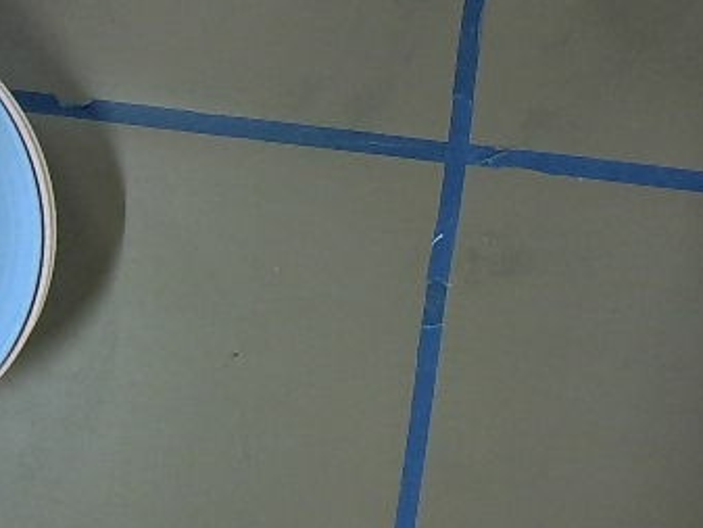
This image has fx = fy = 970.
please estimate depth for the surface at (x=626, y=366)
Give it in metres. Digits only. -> 0.474
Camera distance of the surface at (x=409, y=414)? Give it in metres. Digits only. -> 0.478
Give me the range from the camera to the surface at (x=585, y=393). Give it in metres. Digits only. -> 0.476
